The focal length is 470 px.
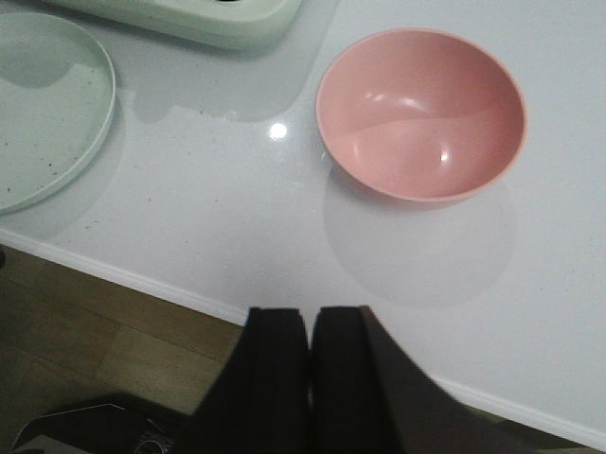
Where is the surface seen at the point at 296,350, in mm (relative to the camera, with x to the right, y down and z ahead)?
(-1, 26, 91)

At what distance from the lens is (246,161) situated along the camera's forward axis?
354 mm

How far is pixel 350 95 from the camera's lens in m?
0.339

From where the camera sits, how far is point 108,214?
0.337m

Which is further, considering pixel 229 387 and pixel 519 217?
pixel 519 217

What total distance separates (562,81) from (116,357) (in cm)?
101.5

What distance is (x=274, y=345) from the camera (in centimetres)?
9.2

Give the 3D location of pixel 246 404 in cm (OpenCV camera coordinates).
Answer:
(-0.9, 3.0, 7.6)

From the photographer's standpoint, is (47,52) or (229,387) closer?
(229,387)

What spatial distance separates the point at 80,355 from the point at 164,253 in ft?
2.910

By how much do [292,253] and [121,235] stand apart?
0.397 ft

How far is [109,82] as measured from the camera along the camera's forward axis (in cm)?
37.2

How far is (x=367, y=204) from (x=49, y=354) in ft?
3.295

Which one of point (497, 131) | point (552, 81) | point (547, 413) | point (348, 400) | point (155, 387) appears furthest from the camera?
point (155, 387)

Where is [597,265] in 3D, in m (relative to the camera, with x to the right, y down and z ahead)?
(0.200, 0.033, 0.316)

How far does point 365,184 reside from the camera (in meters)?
0.279

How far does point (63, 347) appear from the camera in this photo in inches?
42.05

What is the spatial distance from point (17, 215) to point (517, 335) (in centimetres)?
35.0

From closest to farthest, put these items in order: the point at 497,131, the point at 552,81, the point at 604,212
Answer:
the point at 497,131 → the point at 604,212 → the point at 552,81

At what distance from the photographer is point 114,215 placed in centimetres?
33.6

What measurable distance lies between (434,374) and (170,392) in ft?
2.855

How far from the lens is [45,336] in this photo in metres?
1.079

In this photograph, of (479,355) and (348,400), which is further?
(479,355)
